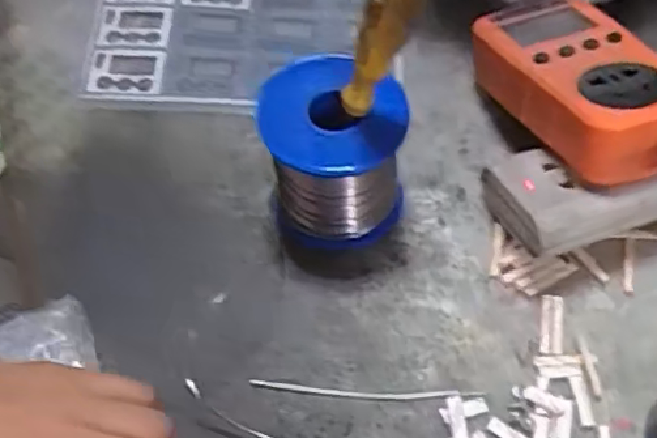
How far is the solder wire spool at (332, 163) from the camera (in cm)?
33.9
